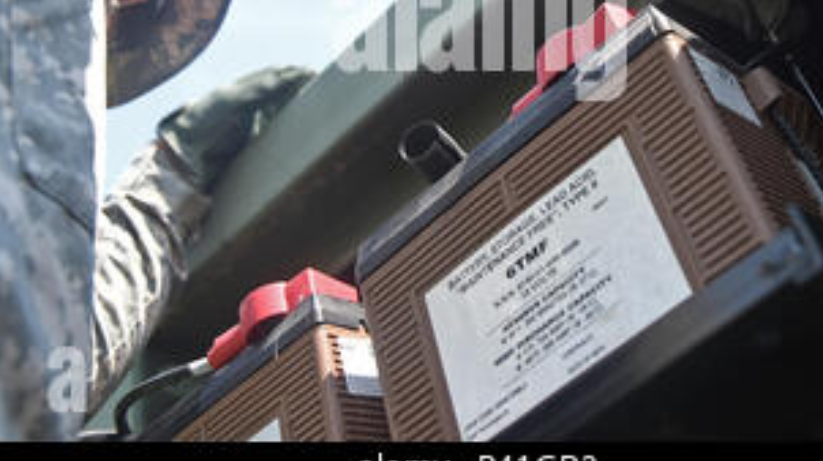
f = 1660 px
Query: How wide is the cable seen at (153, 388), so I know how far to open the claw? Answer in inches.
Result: 0.5 in.
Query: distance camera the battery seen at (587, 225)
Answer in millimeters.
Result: 1018 mm.
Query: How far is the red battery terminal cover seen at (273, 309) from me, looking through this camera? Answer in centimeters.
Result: 129.4 cm.
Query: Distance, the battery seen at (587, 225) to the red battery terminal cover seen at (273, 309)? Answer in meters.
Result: 0.369 m.
